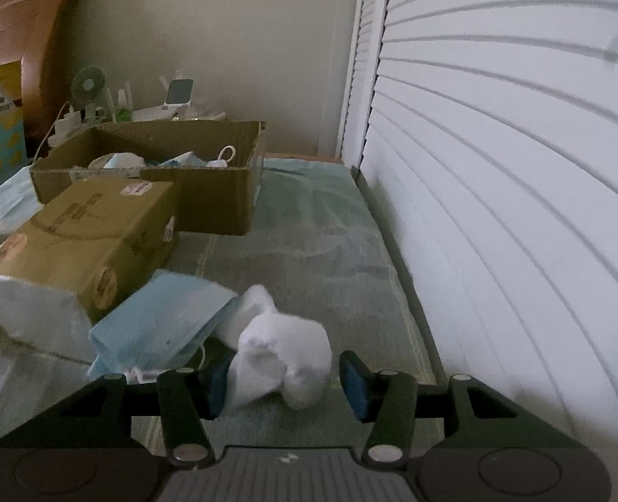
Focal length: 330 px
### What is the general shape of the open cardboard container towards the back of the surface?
Rectangular box shape

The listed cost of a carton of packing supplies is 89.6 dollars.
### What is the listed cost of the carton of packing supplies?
The listed cost of the carton of packing supplies is 89.6 dollars.

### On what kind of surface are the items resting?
A cloth-like, greyish-green covering

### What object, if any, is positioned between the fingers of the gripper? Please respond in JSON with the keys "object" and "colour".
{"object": "soft, crumpled wad", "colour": "white"}

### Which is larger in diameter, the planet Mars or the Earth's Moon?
Mars is larger in diameter than the Earth's Moon.

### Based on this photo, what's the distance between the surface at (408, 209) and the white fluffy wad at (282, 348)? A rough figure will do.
Around 0.21 m, point to point.

